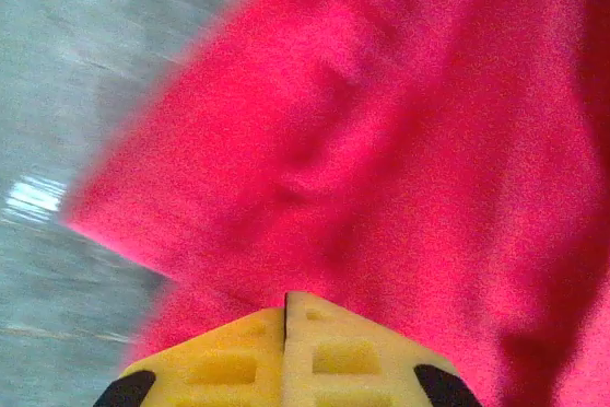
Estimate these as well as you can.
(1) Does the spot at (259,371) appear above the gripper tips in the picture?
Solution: No.
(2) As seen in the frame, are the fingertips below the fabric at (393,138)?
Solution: Yes.
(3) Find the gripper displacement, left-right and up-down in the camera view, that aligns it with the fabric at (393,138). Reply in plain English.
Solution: Depth aside, aligning with the fabric needs a move of 0.031 m right and 0.022 m up.
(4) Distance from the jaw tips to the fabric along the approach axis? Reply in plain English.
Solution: The along-axis distance from the fingertips to the fabric works out to 0.048 m.
